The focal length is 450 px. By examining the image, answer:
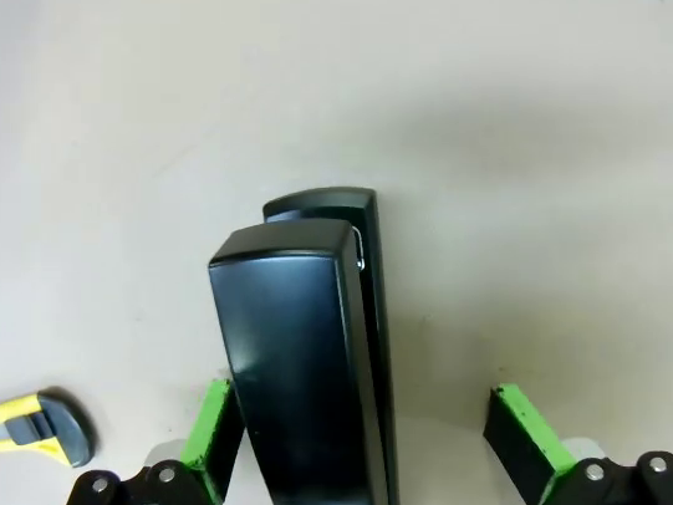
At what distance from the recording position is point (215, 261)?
8.7cm

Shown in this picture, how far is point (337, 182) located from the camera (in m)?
0.134

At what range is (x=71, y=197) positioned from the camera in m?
0.151

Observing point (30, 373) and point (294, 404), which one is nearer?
point (294, 404)

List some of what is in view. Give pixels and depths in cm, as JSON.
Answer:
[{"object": "black stapler", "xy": [316, 388], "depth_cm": 9.1}]

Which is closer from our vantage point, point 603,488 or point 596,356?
point 603,488

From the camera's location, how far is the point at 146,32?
0.137m

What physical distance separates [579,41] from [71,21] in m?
0.182

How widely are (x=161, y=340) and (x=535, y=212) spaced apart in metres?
0.133

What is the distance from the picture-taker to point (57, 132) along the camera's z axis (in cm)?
14.8

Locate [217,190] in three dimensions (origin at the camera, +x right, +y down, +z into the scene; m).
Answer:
(-0.038, -0.020, 0.141)

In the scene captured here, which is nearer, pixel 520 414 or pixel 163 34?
pixel 520 414

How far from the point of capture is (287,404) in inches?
3.68

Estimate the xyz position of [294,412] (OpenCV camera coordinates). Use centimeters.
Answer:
(-0.9, 3.5, 9.4)

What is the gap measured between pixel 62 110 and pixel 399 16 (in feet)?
0.417

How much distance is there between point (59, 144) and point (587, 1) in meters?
0.193

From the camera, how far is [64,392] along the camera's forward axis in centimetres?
16.7

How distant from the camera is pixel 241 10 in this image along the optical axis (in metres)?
0.130
